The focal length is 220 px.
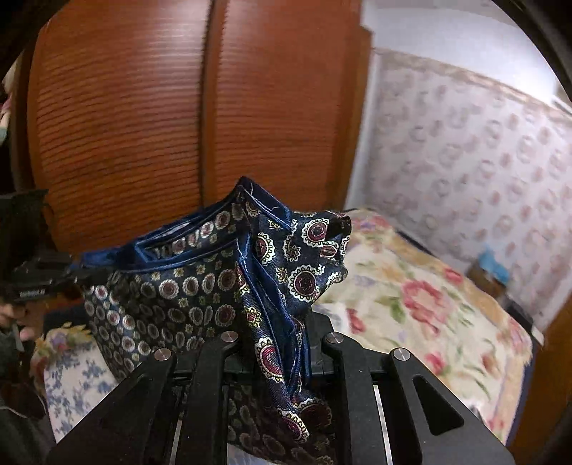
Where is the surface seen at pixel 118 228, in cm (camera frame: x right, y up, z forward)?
(-60.7, 3.3, 66.3)

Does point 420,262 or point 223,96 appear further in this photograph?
point 420,262

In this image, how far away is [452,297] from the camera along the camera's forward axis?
2.536 ft

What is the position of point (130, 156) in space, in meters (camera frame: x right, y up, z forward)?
(-0.506, 0.270, 0.577)

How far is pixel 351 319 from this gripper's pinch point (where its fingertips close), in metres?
0.646

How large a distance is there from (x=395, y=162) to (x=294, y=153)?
1.239m

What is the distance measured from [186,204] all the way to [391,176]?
5.618 ft

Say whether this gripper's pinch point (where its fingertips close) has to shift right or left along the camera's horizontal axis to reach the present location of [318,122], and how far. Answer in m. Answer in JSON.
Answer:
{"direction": "right", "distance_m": 0.173}

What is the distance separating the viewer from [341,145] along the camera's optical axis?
1076mm

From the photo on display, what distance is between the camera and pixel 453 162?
123.3 centimetres

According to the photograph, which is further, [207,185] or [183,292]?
[207,185]

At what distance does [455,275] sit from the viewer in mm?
892

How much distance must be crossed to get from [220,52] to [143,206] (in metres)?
0.612

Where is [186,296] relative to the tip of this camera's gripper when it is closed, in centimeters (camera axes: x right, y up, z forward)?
(-7.6, -1.0, 2.9)

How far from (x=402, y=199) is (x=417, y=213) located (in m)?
0.185

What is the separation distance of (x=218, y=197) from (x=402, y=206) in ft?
5.287

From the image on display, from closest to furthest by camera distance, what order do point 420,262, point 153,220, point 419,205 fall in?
point 153,220
point 420,262
point 419,205

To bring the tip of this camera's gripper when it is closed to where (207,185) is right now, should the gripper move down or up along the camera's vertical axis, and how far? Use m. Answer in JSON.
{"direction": "up", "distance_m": 0.230}

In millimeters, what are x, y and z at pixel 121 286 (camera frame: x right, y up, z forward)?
(-164, -50, 179)

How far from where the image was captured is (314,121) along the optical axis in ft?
2.947

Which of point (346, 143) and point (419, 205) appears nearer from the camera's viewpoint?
point (346, 143)

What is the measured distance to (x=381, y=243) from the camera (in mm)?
1081

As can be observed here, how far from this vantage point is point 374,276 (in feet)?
2.902

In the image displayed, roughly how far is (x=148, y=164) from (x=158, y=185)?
8.9 centimetres

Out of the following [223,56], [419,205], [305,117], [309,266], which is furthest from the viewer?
[419,205]

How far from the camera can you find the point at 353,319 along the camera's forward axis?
68.2 cm

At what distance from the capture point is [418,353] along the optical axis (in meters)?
0.558
